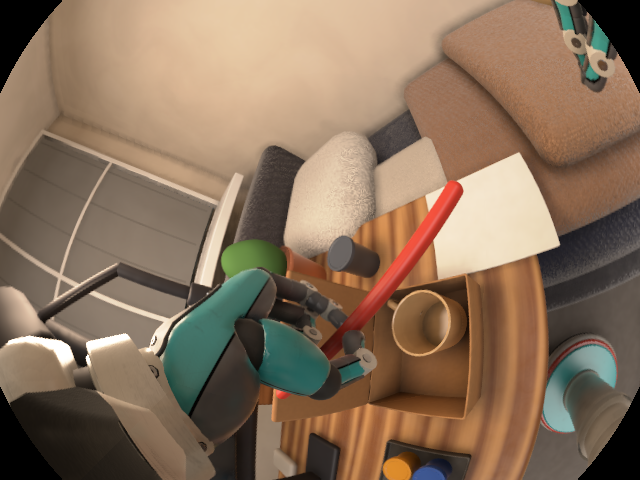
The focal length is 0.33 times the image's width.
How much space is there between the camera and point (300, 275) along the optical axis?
0.802ft

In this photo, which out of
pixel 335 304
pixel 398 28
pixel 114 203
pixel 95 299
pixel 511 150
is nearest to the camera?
pixel 335 304

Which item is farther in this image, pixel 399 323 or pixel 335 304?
pixel 399 323

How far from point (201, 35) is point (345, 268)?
0.947 meters

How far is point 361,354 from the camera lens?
0.078 metres

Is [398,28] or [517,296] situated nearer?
[517,296]

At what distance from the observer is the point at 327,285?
0.869 feet

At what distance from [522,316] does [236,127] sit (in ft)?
3.838

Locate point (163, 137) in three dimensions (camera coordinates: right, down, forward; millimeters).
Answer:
(-895, -586, 880)

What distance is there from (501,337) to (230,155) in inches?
50.76

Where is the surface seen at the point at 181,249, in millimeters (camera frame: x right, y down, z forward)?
(-680, 47, 888)

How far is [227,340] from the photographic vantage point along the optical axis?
45 mm

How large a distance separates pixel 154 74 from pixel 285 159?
80.7 cm

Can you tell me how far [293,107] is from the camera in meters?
0.777

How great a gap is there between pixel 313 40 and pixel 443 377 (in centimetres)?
96.2

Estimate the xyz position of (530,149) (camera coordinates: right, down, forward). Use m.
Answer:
(0.401, -0.172, 0.233)

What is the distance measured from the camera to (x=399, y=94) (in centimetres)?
66.3

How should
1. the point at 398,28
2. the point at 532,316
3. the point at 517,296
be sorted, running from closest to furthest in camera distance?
the point at 532,316, the point at 517,296, the point at 398,28

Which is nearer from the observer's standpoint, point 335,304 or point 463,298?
point 335,304

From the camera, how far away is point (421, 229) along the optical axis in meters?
0.083

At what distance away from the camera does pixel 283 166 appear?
0.964m

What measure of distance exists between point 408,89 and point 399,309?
74.6 cm

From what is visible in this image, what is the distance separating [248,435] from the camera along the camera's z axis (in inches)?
9.68
